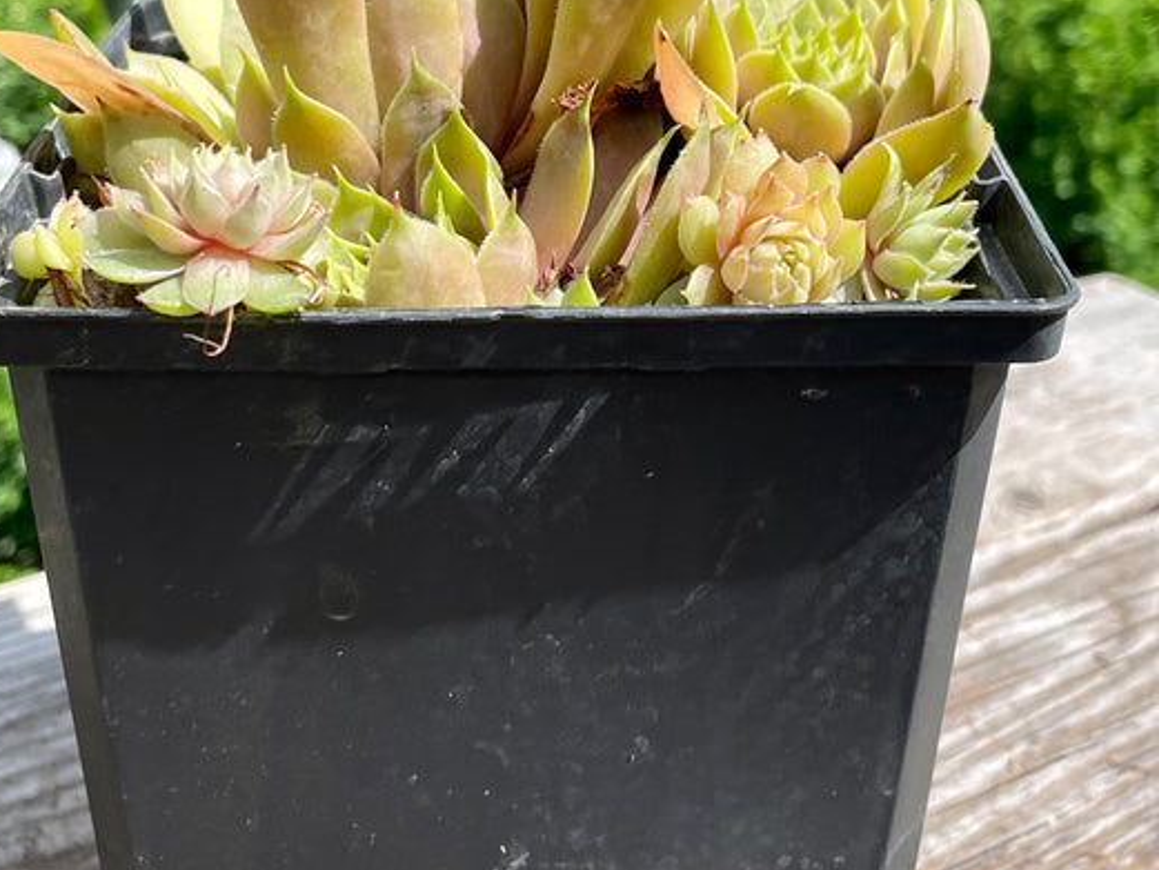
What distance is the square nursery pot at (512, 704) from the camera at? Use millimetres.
It's roughly 226 millimetres from the lens.

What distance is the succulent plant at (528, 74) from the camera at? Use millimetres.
It's roughly 242 millimetres from the lens.

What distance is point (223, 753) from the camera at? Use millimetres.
It's roughly 227 millimetres from the lens.

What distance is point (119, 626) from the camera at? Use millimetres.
It's roughly 222 millimetres from the lens.

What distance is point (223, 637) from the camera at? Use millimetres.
It's roughly 222 millimetres from the lens.

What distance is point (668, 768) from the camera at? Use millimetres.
It's roughly 229 millimetres from the lens.

